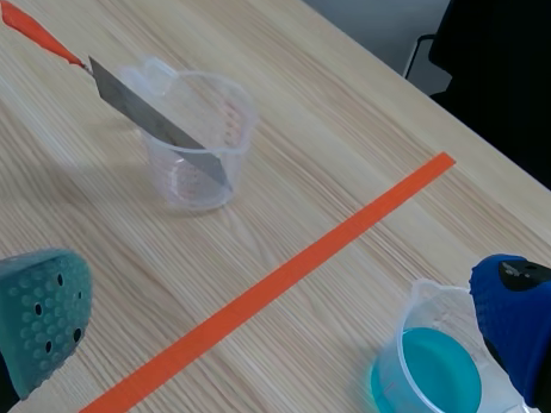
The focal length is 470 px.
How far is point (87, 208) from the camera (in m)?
0.391
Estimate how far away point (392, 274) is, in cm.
42.3
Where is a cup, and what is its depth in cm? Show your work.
Position in the image: (210, 106)
Edges: (180, 71), (222, 205)
Span in the image = sqrt((222 - 180)^2 + (205 - 71)^2) = 140 px
True span: about 11.4 cm
Depth = focal length * true span / span in the image = 470 * 11.4 / 140 = 38.3 cm
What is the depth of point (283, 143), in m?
0.481
